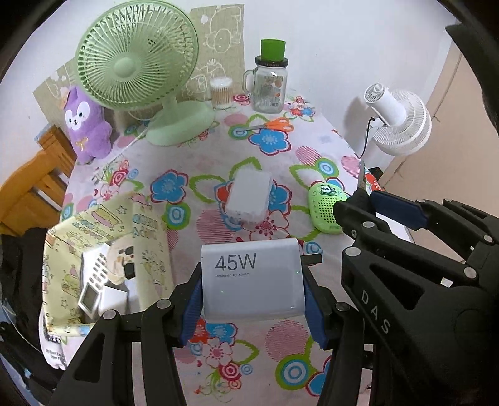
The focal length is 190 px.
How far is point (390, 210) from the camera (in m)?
0.118
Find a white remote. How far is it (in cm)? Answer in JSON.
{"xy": [93, 281], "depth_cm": 20.7}
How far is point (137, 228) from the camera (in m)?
0.177
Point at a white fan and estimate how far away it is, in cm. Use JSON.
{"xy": [399, 122], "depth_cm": 46.6}
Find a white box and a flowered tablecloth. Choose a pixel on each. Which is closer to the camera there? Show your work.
White box: at (249, 197), depth ≈ 27.3 cm
Flowered tablecloth: at (280, 344), depth ≈ 20.8 cm
Compare the depths: 20.8 < 27.3
Closer to the camera: flowered tablecloth
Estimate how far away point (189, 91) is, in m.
0.422
